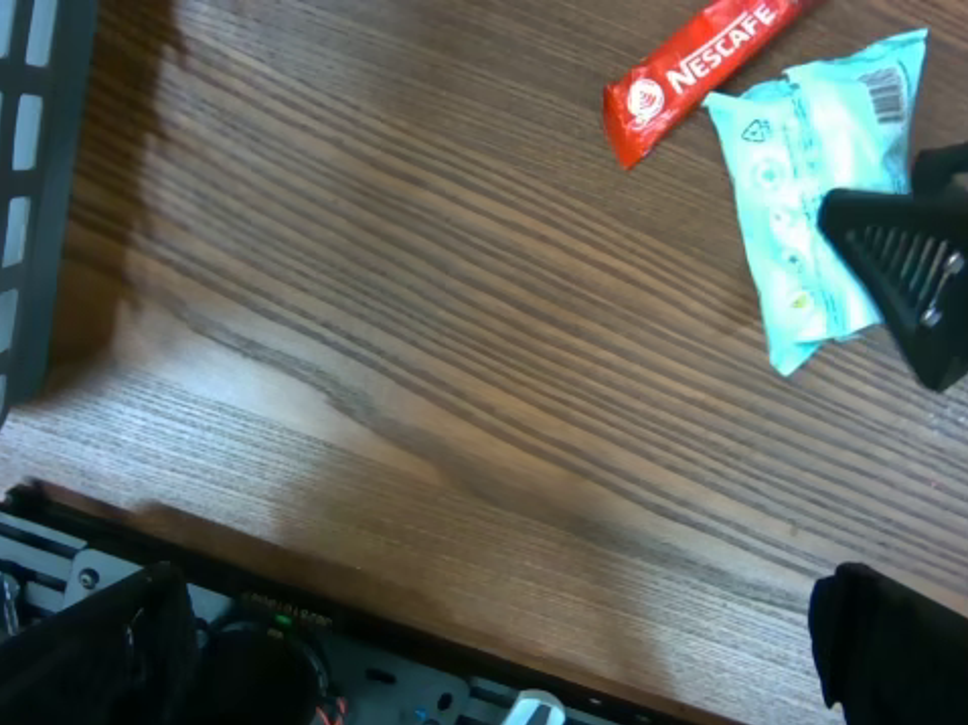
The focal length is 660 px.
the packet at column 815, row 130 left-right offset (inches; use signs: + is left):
-4
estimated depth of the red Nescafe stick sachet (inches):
11
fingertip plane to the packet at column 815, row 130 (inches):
7
